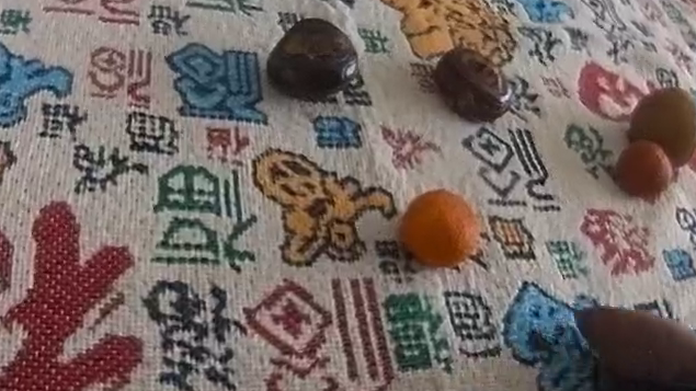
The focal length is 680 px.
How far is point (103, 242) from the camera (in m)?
0.243
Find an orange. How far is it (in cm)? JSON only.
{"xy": [440, 229], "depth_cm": 26.2}
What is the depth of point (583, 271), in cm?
29.7
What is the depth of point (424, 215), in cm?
26.4
